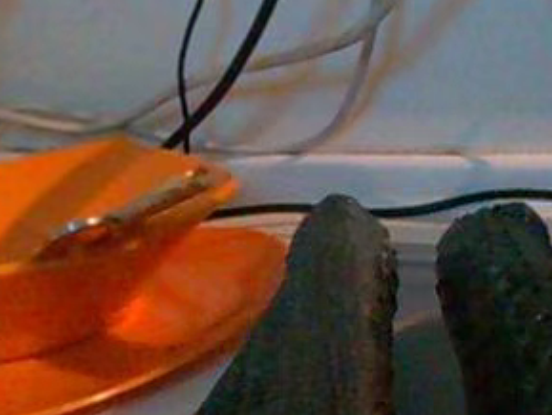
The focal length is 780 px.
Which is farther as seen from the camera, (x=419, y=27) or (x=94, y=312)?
(x=419, y=27)

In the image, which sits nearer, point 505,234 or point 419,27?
point 505,234

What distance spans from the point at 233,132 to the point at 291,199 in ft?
0.189

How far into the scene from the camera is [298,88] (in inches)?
18.16

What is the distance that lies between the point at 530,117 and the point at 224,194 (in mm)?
193

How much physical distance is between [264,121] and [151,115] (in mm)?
73

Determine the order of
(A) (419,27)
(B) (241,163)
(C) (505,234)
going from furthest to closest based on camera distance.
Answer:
(B) (241,163), (A) (419,27), (C) (505,234)

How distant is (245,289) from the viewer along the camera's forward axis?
34.5cm

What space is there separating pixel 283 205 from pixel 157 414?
7.90 inches

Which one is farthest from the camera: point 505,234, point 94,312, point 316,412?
point 94,312

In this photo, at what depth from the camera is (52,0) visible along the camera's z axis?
20.04 inches

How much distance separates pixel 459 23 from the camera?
410 mm

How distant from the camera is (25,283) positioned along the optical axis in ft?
0.904

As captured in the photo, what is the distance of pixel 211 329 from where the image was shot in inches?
12.76

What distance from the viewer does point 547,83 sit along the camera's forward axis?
15.90 inches

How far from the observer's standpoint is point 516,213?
0.098m

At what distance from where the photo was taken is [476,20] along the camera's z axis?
1.331 ft

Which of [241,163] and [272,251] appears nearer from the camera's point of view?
[272,251]

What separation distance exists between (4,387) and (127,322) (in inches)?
2.24

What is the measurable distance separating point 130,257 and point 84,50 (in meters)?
0.251

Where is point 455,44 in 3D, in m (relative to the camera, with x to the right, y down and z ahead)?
(0.101, -0.091, 0.415)

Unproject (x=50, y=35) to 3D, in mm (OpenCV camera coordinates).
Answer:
(-146, -113, 516)

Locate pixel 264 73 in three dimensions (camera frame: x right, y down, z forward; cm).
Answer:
(-0.6, -8.2, 46.7)
